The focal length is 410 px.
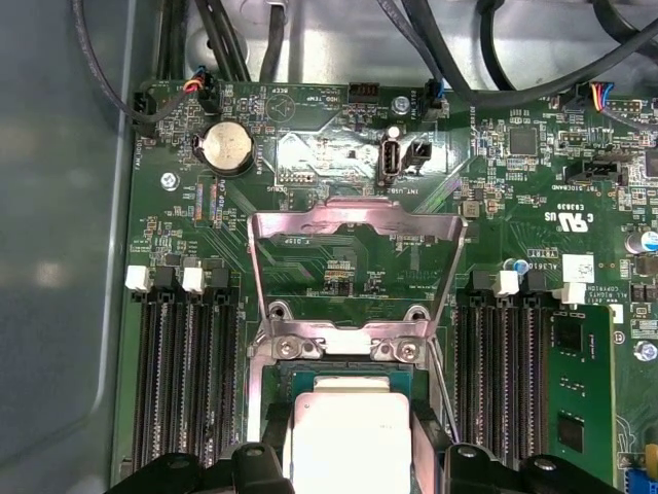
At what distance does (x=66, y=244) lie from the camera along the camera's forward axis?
13.0 centimetres

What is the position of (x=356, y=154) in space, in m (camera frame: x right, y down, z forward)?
(0.012, -0.040, 0.169)

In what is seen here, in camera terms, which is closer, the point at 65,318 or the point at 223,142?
the point at 65,318

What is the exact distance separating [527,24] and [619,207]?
0.313ft

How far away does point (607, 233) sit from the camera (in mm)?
167

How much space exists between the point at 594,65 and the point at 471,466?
15.8 cm

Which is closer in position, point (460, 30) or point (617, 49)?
point (617, 49)

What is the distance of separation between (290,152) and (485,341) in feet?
0.356

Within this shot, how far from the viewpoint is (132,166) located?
0.168m

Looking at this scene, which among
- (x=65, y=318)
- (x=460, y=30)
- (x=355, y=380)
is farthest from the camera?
(x=460, y=30)

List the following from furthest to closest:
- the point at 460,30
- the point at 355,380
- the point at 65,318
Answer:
the point at 460,30 → the point at 355,380 → the point at 65,318

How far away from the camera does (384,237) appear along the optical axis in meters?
0.166

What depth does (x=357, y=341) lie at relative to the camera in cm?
15.7

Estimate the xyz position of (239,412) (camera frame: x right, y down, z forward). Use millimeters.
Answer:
(-34, 62, 158)

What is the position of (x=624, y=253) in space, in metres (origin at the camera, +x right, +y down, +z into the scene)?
(0.123, 0.001, 0.167)

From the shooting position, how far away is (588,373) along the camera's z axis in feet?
0.450

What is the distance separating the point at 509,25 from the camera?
0.190 meters

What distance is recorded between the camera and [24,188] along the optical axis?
0.110 meters

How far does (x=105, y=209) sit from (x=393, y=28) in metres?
0.150

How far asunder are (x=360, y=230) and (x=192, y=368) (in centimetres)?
8.6

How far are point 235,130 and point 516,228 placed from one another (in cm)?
12.1

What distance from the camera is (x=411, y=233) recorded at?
165 millimetres
